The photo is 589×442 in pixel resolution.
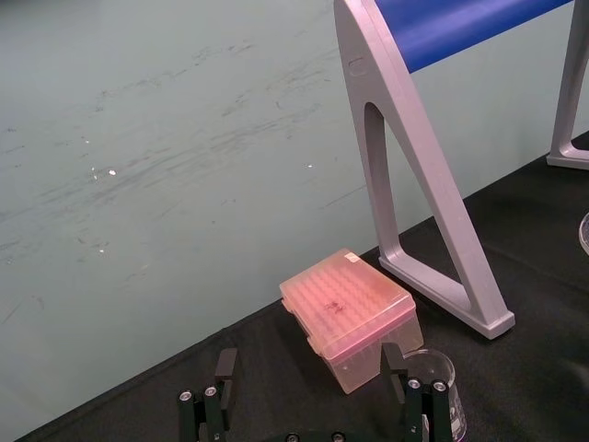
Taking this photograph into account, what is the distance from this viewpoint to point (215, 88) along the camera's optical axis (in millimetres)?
626

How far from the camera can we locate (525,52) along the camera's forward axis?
77.1 cm

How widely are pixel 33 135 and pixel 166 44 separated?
253 millimetres

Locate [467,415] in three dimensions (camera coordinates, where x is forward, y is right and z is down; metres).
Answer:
(0.229, 0.108, 0.123)

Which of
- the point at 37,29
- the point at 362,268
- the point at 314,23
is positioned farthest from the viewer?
the point at 314,23

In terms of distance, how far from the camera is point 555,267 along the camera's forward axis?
30.5cm

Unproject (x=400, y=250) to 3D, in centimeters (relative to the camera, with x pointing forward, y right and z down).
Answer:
(39.3, 11.1, 3.1)

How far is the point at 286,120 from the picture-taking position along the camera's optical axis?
677mm

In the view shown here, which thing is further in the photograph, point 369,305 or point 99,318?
point 99,318

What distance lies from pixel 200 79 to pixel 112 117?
6.12 inches

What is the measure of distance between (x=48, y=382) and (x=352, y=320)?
71.2 centimetres

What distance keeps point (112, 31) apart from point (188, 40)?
11.2 centimetres

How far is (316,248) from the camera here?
2.519 feet

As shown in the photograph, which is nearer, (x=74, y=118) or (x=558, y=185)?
(x=558, y=185)

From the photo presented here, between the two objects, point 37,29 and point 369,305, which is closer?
point 369,305

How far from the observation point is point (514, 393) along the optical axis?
23.0cm

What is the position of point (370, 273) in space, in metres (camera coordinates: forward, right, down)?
(0.315, 0.063, 0.045)

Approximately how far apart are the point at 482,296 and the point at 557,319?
57 mm

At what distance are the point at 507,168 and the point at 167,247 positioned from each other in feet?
2.589

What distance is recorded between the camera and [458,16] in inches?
10.58

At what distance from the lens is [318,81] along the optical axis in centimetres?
67.4

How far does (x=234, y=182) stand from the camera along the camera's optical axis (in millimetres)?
681

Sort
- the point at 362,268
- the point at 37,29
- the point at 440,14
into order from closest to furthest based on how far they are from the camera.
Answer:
1. the point at 440,14
2. the point at 362,268
3. the point at 37,29
